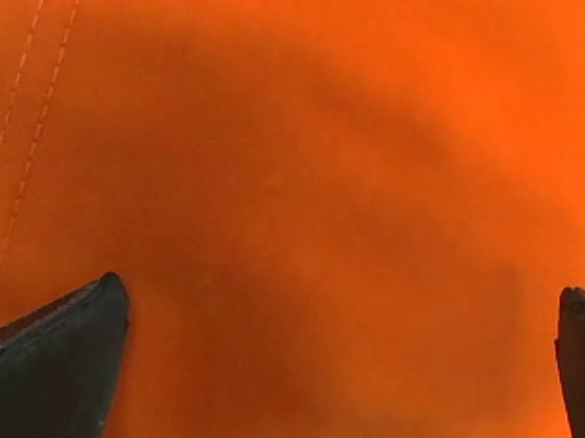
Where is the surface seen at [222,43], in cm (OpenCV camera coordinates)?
(-1.4, -3.6, 15.8)

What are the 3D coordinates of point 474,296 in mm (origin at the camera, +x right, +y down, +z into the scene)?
(43, 18, 177)

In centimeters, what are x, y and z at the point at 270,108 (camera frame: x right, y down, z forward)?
(-0.4, -2.3, 16.1)

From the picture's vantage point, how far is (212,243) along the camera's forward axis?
161 millimetres

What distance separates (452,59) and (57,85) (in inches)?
3.27

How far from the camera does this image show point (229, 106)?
15.9 cm

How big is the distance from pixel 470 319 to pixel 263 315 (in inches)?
1.94

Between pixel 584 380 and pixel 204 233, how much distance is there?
8.0cm

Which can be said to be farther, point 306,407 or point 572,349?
point 306,407

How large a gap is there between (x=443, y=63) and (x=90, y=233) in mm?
83

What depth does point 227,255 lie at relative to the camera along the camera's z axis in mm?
162

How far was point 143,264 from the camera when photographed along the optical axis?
0.16 metres

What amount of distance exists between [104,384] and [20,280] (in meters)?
0.03

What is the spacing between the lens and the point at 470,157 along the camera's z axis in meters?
0.17

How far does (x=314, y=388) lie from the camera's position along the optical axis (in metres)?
0.17

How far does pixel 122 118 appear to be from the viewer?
15.5cm

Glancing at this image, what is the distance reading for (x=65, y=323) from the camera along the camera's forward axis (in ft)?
0.41

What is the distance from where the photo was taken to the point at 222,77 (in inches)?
6.23

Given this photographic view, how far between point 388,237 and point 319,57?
0.04 m
